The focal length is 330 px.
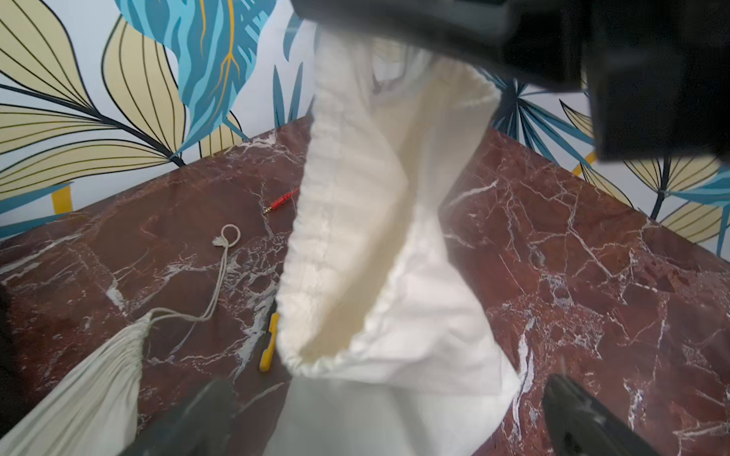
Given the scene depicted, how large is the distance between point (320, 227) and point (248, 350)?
0.986 feet

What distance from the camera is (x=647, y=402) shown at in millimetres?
349

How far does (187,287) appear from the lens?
409mm

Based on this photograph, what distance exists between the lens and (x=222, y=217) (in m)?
0.477

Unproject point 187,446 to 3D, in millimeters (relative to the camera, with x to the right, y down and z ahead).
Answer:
(-40, 46, 82)

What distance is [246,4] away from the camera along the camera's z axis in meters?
0.479

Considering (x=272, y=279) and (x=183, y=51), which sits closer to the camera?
(x=272, y=279)

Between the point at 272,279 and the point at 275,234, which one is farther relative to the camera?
the point at 275,234

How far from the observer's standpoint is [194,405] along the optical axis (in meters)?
0.086

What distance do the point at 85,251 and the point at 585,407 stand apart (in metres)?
0.529

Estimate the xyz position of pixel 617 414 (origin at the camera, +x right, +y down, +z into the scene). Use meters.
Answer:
(0.261, 0.178, 0.342)

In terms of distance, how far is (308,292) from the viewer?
4.61 inches

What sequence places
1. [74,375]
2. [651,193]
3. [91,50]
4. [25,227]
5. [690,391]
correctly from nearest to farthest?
1. [74,375]
2. [690,391]
3. [91,50]
4. [25,227]
5. [651,193]

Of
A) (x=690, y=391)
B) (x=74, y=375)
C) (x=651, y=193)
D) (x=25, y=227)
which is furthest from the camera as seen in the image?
(x=651, y=193)

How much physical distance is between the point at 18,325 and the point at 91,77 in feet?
0.877

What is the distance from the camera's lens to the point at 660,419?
0.340 m

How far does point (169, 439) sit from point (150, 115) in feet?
1.679

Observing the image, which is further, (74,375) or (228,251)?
(228,251)

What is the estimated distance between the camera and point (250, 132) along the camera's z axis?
60.3 cm

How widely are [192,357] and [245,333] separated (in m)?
0.052

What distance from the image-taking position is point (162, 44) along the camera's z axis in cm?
43.8

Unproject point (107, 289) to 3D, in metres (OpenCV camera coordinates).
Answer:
(-0.290, 0.063, 0.404)

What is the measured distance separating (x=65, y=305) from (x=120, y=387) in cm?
21.3
